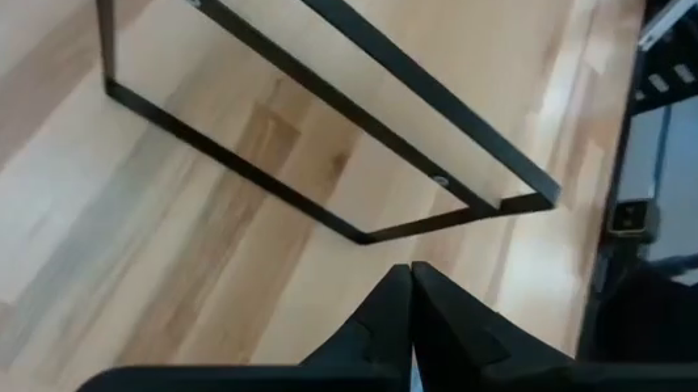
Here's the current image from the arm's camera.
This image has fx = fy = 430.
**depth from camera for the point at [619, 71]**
60.2 centimeters

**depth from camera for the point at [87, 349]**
24.4 centimeters

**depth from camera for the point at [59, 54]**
26.6 centimeters

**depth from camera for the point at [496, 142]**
16.5 centimeters

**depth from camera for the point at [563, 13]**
55.2 centimeters

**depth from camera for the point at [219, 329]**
27.8 centimeters

